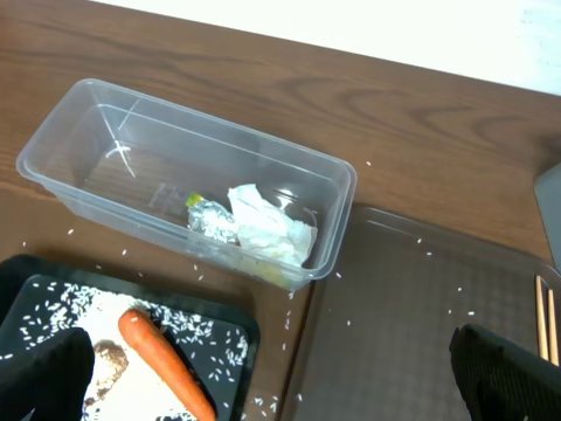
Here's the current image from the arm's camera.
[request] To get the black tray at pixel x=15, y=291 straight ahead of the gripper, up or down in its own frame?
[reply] down
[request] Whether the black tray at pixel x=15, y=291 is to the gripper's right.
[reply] nope
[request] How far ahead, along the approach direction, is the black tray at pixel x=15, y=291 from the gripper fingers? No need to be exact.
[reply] 24 centimeters
